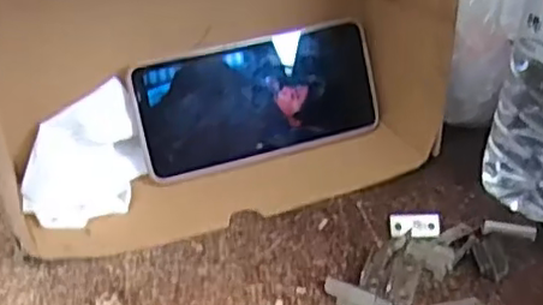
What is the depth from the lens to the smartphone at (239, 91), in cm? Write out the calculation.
Edges: (138, 129), (372, 73)
Actual size across the line of sight ≈ 15.9 cm
Apparent size = sqrt((372 - 138)^2 + (129 - 73)^2) = 241 px
Focal length ≈ 720 px
Depth = focal length * actual size / apparent size = 720 * 15.9 / 241 = 47.5 cm
